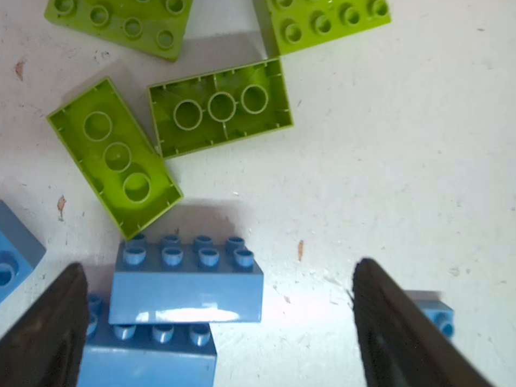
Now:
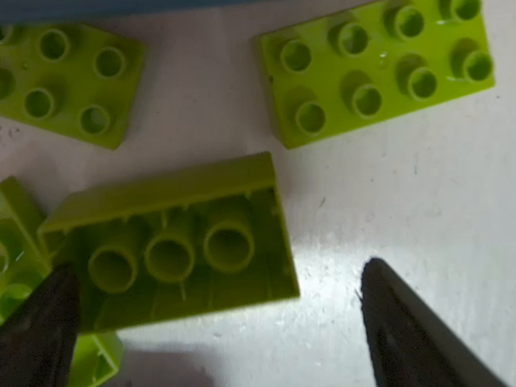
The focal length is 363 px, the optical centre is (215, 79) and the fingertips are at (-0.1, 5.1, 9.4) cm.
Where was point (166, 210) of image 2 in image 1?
[222, 74]
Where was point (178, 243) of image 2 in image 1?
[227, 96]
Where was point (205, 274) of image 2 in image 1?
[241, 116]
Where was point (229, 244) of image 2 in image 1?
[254, 98]
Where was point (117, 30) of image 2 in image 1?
out of view
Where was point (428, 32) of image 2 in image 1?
out of view
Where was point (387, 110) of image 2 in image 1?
[334, 31]
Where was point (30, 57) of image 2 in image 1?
out of view
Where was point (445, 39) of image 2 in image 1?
out of view
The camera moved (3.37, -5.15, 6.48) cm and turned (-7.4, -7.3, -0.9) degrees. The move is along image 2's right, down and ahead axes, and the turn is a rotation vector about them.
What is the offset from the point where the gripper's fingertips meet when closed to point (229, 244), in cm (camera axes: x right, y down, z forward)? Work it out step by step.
In image 1: (254, 98)
Lens distortion: small
Corrected for the turn = (254, 98) rotated by (7.4, 7.3, 0.9) degrees = (302, 52)
Parallax in y = 52 − 244 = -192 px
Pixels from centre = 52 − 79 = -27 px
Depth = (focal length × move down − pixels from centre × move ahead) / parallax = (363 × (-5.15) − (-27) × 6.48) / (-192) = (-1869.45 − (-174.96)) / (-192) = -1694.49 / (-192) = 8.8 cm
Right of the camera ≈ 0.3 cm
Down from the camera ≈ 3.8 cm
Offset = (right, down, depth) − fingertips = (0.3, 3.8, 8.8) − (-0.1, 5.1, 9.4) = (0.4, -1.3, -0.6) cm
If I closed now, would that point be between the fingertips? maybe
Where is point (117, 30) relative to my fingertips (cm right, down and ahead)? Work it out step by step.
In image 1: out of view, so can't triangulate
Depth ≈ 11.5 cm
Right of the camera = (x − centre x) × depth / focal length = (117 − 215) × 11.5 / 363 = -3.1 cm
Down from the camera = (y − centre y) × depth / focal length = (30 − 79) × 11.5 / 363 = -1.6 cm
Offset = (right, down, depth) − fingertips = (-3.1, -1.6, 11.5) − (-0.1, 5.1, 9.4) = (-3.0, -6.7, 2.1) cm
If I closed now, would that point be between the fingertips? no
